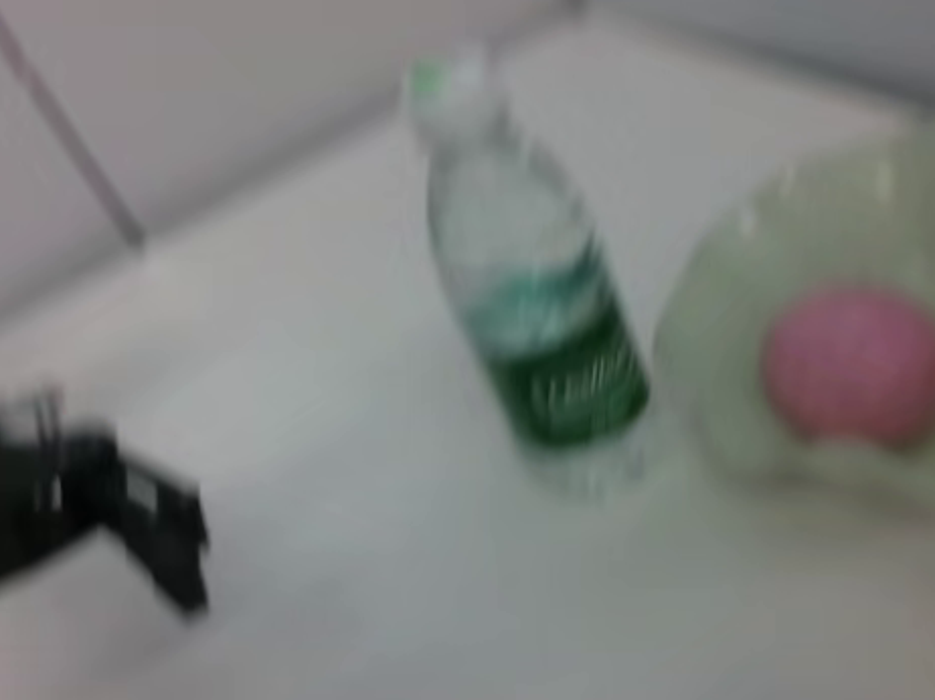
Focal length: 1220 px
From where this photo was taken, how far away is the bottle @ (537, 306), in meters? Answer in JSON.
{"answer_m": 0.420}
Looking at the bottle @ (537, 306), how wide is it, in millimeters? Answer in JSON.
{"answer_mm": 57}
